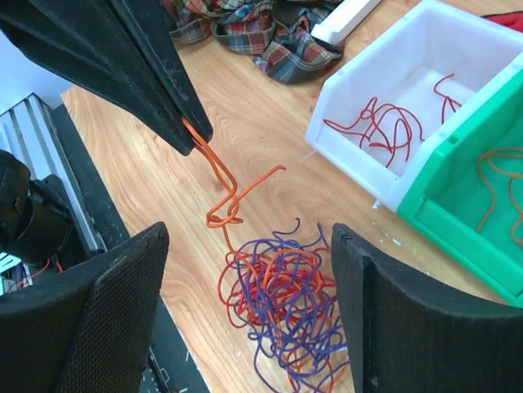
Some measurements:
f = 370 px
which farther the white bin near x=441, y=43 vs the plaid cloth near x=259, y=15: The plaid cloth
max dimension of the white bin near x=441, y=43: 186mm
